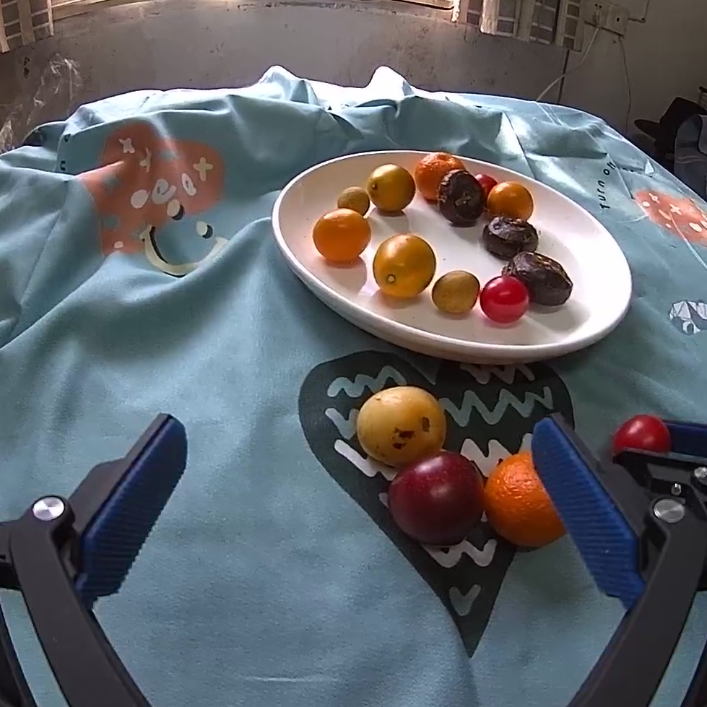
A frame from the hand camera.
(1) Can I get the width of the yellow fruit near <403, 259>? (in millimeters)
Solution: Roughly 37 millimetres
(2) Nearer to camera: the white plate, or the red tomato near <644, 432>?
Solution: The red tomato
